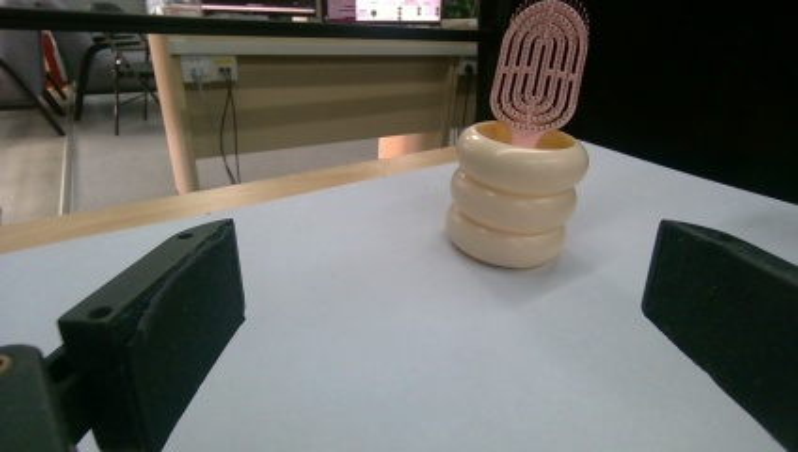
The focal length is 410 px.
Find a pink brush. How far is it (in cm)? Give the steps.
Position in the image: (544, 42)
Endpoints: (499, 63), (580, 80)
Size in the image = sqrt((580 - 499)^2 + (80 - 63)^2) = 83 px
True size ≈ 7.1 cm
Depth = focal length * true size / size in the image = 410 * 7.1 / 83 = 35.1 cm
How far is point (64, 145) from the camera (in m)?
2.385
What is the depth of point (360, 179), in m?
0.527
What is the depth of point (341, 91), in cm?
163.5
